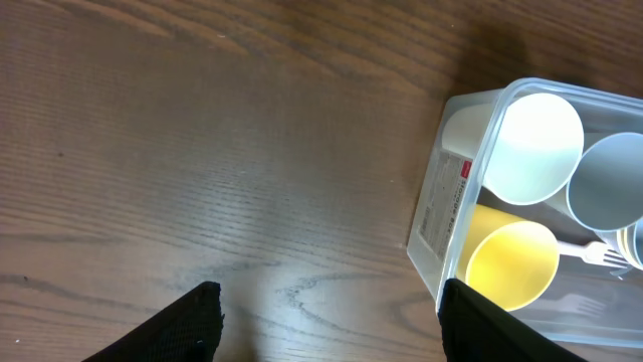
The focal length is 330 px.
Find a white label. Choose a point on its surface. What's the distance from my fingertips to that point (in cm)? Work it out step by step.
Where the fingertips would meet: at (320, 297), depth ≈ 9.5 cm
White label: at (454, 165), depth ≈ 24.9 cm
Forward = object depth - fingertip depth = 24.9 - 9.5 = 15.4 cm
Right of the fingertips ≈ 10.1 cm
Down from the fingertips ≈ -4.6 cm
Distance = √(forward² + right² + down²) = √(15.4² + 10.1² + (-4.6)²) = 19.0 cm
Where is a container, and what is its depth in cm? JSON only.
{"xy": [586, 311], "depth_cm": 38.4}
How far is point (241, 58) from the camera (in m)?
0.267
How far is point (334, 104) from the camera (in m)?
0.286
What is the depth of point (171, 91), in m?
0.267
